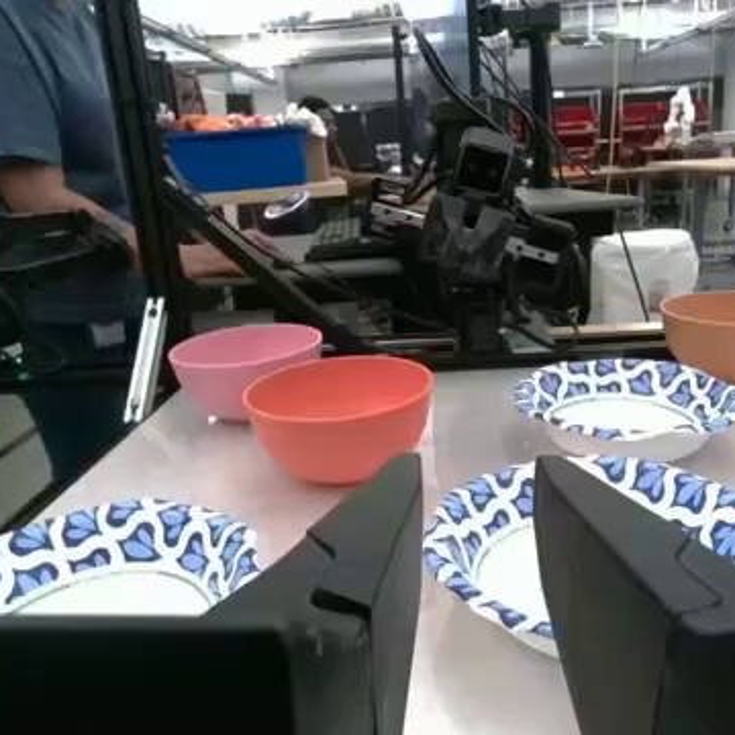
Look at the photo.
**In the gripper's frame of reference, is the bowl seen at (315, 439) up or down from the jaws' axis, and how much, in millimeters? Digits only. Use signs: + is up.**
-165

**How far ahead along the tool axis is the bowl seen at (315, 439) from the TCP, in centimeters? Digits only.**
34.2

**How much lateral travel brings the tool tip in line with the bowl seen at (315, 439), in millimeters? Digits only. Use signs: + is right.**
-84

